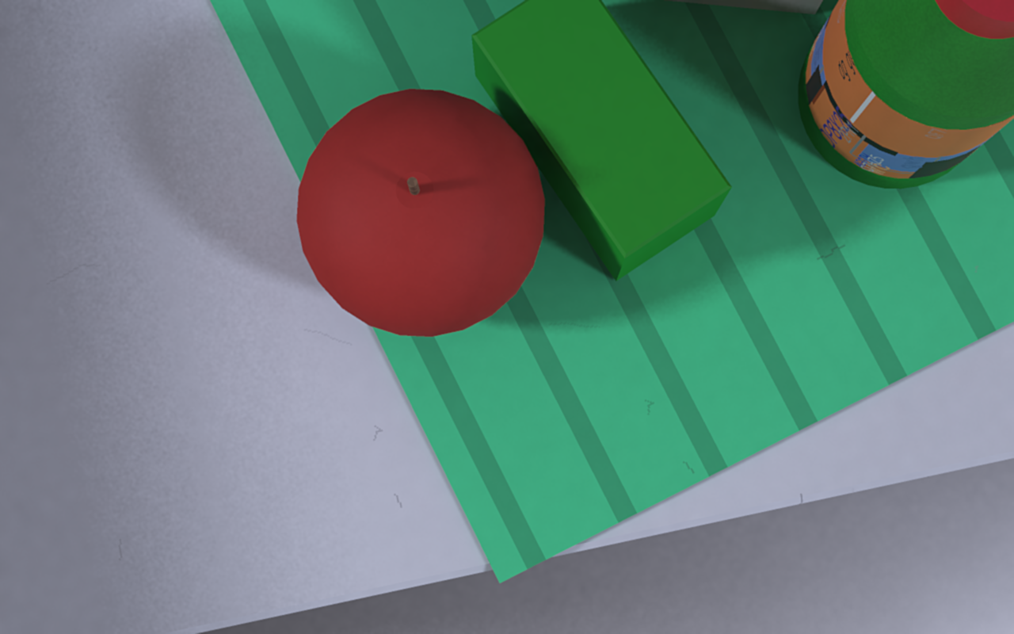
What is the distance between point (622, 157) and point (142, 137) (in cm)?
14.4

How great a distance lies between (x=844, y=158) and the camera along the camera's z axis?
48.4 centimetres

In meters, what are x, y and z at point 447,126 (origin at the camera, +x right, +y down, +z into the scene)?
(-0.015, -0.049, 0.442)

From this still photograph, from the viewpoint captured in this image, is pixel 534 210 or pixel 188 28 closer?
pixel 534 210

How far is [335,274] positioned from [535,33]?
0.08 m

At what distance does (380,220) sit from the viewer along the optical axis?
17.15 inches

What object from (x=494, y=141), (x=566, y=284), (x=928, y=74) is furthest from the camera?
(x=566, y=284)

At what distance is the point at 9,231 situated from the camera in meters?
0.50

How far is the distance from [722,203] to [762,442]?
0.226ft

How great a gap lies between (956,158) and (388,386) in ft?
0.55

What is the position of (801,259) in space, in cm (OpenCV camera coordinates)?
(8.4, -1.6, 49.4)

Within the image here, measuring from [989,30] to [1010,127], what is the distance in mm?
120

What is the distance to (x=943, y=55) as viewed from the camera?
40.0cm

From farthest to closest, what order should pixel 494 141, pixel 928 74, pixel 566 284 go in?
1. pixel 566 284
2. pixel 494 141
3. pixel 928 74

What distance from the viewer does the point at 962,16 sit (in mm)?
384

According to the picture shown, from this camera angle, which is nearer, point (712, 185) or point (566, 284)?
point (712, 185)

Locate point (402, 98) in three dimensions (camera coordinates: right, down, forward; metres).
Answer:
(-0.027, -0.057, 0.450)

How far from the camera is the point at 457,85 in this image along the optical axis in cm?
50.1

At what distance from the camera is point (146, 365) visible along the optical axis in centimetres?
49.3

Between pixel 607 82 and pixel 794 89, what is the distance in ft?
0.23

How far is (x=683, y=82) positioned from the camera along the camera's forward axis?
1.644 ft

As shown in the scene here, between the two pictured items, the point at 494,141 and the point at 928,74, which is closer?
the point at 928,74

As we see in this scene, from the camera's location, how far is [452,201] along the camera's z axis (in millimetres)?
436
